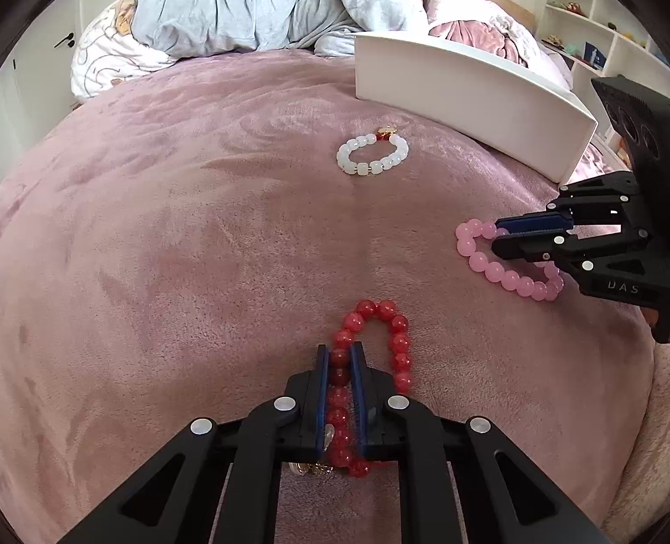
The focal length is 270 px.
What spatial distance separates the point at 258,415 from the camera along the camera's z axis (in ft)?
0.227

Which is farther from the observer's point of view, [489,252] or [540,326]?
[489,252]

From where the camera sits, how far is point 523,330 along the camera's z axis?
12.2 centimetres

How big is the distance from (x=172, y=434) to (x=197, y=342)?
0.159 feet

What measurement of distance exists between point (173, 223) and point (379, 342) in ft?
0.505

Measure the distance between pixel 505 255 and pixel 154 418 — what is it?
22.0cm

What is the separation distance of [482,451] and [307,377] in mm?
66

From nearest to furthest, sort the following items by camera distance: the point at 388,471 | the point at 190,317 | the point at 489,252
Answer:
1. the point at 388,471
2. the point at 190,317
3. the point at 489,252

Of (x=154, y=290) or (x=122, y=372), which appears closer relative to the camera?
(x=122, y=372)

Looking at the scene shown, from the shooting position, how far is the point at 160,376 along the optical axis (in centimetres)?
10.3

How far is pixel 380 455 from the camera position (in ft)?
0.208

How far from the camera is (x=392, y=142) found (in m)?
0.223

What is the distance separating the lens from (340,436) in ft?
0.324

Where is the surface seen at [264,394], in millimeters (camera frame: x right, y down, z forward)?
(-31, 54, 106)

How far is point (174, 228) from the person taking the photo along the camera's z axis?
0.156 metres

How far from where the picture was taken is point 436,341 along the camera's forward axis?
0.124m

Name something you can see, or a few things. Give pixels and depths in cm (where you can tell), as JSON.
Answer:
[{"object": "red bracelet", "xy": [395, 334]}, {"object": "pink blanket", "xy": [180, 246], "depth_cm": 14.7}]

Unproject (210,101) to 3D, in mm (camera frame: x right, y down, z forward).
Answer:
(-186, -261, 314)
